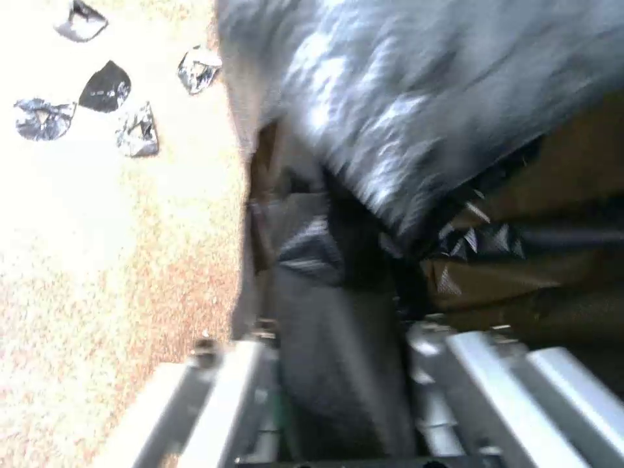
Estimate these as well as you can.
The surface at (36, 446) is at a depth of 275 mm.
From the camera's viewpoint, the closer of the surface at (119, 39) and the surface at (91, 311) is the surface at (91, 311).
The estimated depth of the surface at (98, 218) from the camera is 347 mm.
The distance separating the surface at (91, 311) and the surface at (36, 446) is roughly 93 mm.
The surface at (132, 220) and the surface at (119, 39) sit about 208 mm from each other.
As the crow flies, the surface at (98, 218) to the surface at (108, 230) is 16 mm.
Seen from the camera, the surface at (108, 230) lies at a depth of 345 mm.
